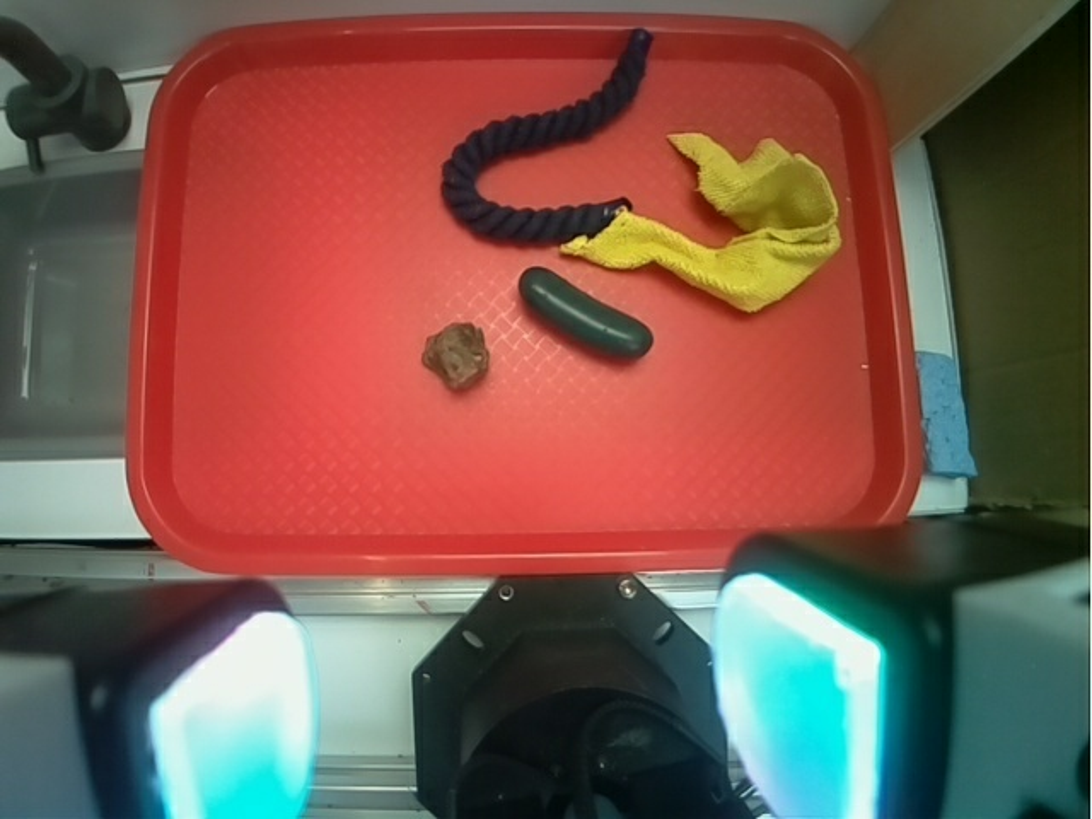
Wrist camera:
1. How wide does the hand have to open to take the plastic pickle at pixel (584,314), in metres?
I'd say 0.022 metres.
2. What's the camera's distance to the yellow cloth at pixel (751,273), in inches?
Roughly 10.5 inches.
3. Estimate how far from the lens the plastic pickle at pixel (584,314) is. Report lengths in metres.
Looks like 0.274 metres.
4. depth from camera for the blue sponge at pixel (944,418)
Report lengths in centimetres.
I'd say 29.4 centimetres.
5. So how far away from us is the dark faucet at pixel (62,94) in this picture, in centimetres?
The dark faucet at pixel (62,94) sits about 27.5 centimetres away.
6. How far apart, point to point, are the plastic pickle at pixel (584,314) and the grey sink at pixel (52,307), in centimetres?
I get 31.1 centimetres.
